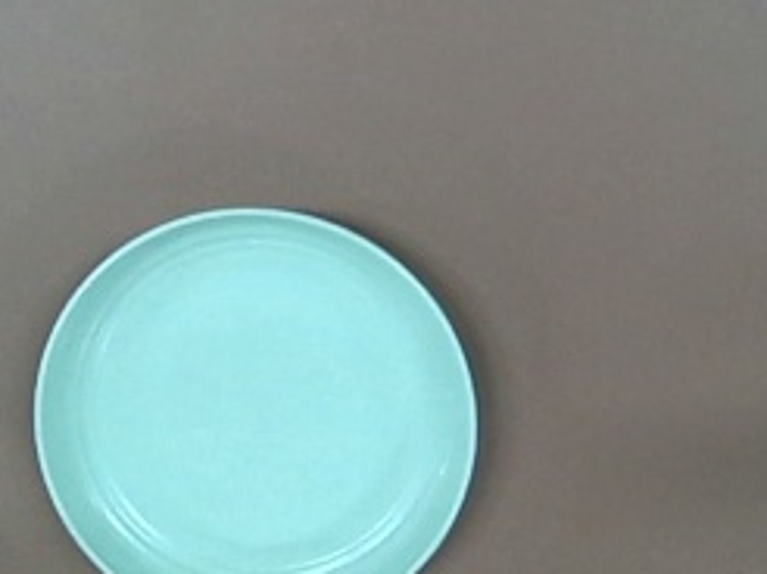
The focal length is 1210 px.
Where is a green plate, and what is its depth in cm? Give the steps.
Position in the image: (257, 419)
Edges: (35, 422), (478, 422)
Size in the image = 478 - 35 = 443 px
Physical size ≈ 19.9 cm
Distance from the camera = focal length · physical size / size in the image = 1210 · 19.9 / 443 = 54.4 cm
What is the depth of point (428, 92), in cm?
53.4
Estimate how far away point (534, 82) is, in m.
0.530
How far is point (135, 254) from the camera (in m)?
0.533
